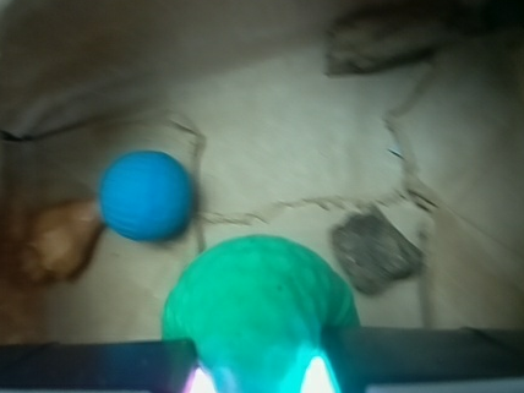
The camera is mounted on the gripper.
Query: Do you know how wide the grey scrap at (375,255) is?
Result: 1.1 inches
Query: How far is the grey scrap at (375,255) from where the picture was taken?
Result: 6.5 inches
